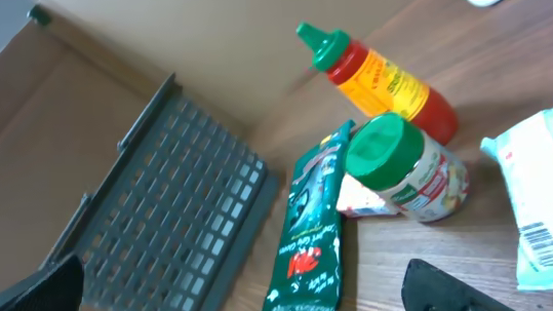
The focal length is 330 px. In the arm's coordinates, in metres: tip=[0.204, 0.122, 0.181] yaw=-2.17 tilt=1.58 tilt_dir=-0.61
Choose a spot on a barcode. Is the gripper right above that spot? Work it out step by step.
Barcode: pixel (537, 237)
Spot straight below the gripper: below the image
Offset right in the image ≈ 0.057 m
Offset up in the image ≈ 0.079 m
Image right, in the arm's axes = (cos(yaw), sin(yaw)) = (cos(-2.17), sin(-2.17)) = (-0.564, -0.826)
Image up, in the arm's axes = (-sin(yaw), cos(yaw)) = (0.826, -0.564)
Move = offset right × image right + offset up × image up = 0.057 × (-0.564, -0.826) + 0.079 × (0.826, -0.564) = (0.033, -0.092) m
Target = tip + move = (0.204, 0.122) + (0.033, -0.092) = (0.237, 0.030) m
Distance to move = √(0.033² + (-0.092)²) = 0.098 m
Lined up (within 0.02 m)? 0.098 ≥ 0.02, so no
